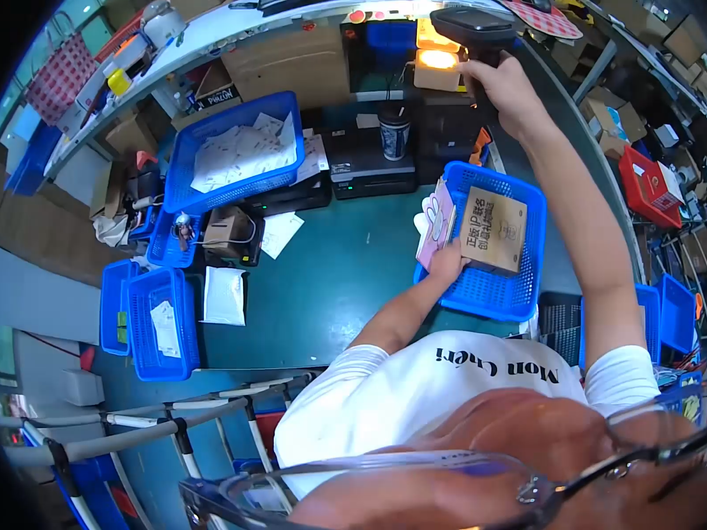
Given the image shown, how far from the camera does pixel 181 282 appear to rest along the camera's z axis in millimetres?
721

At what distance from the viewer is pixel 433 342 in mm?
313

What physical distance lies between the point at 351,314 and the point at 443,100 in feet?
2.00

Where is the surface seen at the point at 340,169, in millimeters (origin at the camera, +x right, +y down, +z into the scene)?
(-43, -278, 765)

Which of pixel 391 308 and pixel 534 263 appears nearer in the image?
pixel 391 308

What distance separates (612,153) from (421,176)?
99.2 cm

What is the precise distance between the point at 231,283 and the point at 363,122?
0.72 metres

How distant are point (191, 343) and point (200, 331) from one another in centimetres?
7.0

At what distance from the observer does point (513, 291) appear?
2.158ft

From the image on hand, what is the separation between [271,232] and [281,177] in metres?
0.21

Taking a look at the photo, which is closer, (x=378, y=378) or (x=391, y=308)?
(x=378, y=378)

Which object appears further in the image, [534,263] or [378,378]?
[534,263]

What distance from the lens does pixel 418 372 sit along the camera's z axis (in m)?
0.26

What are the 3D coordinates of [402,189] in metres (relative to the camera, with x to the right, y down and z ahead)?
(0.149, -0.235, 0.820)

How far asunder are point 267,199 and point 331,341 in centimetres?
46.9

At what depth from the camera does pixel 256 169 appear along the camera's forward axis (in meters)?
0.72

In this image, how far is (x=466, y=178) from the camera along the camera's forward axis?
0.74 metres

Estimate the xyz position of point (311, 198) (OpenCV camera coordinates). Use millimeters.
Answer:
(-128, -201, 804)

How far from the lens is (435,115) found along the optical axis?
56.1 cm

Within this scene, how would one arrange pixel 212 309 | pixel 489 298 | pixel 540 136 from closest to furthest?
pixel 540 136 < pixel 489 298 < pixel 212 309

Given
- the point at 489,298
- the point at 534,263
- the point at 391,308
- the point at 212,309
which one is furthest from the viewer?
the point at 212,309

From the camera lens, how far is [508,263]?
654mm

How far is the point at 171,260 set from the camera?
766mm
